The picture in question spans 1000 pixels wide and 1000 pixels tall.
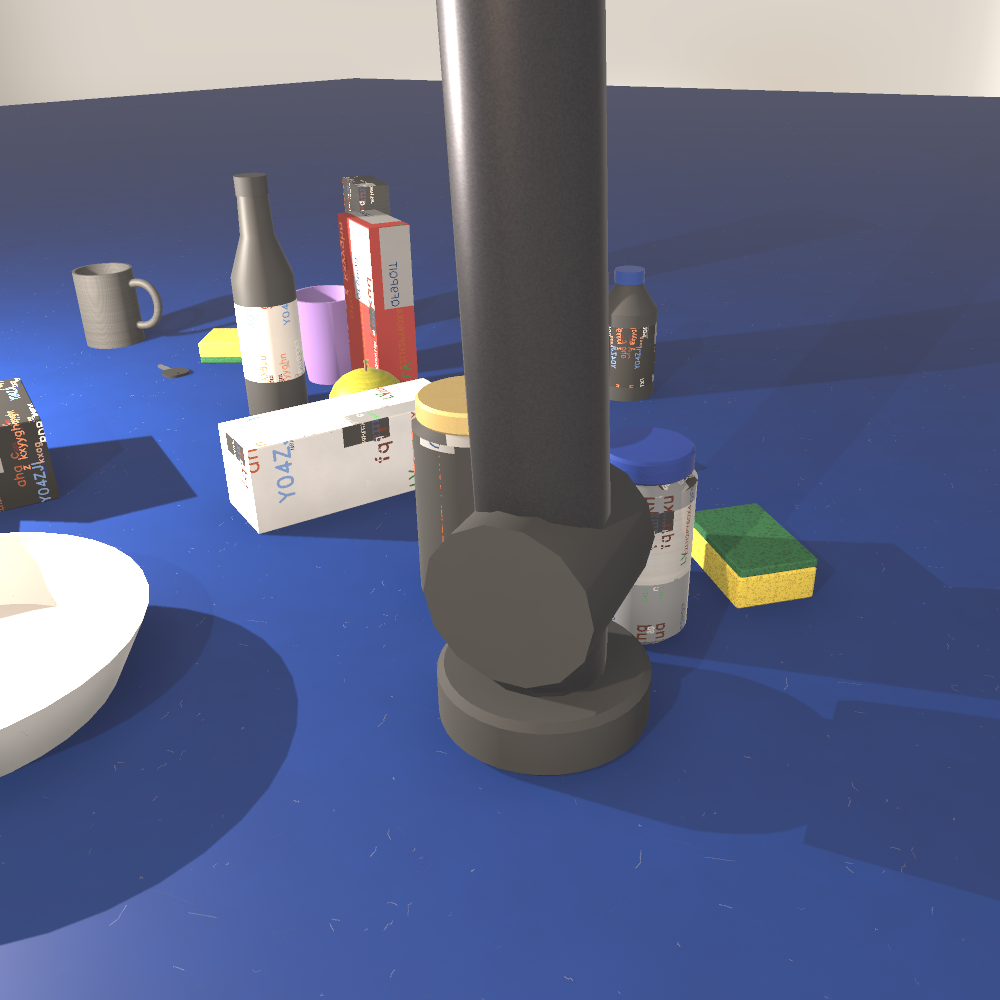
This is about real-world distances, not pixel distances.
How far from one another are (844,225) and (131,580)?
157.0 centimetres

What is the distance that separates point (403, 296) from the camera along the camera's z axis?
0.919m

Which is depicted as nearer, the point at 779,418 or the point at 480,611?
the point at 480,611

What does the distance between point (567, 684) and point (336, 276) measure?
113.1cm

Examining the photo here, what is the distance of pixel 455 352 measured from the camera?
3.804 ft

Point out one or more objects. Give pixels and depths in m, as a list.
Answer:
- bottle (265, 305): 0.920 m
- key (173, 371): 1.104 m

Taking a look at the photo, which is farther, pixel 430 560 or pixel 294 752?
pixel 294 752

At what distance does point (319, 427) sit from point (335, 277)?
2.636 ft

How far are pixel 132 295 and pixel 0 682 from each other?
2.371ft

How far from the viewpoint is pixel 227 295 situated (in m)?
1.418

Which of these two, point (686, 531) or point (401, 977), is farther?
point (686, 531)

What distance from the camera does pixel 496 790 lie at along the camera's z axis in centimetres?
50.3

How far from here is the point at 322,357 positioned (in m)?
1.047

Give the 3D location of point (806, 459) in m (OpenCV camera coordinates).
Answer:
(0.273, -0.036, 0.866)

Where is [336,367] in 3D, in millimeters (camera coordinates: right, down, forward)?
(-177, -144, 1055)

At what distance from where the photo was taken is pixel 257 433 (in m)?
0.756

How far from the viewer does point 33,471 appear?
80.1 cm

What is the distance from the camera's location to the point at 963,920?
42.6cm
